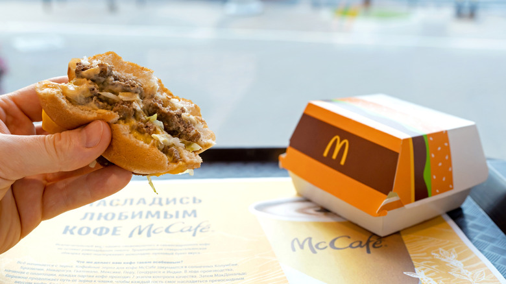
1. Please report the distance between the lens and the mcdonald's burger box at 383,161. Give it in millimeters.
It's 434 mm away.
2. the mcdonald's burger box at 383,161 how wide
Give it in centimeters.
Close to 10.0 cm.
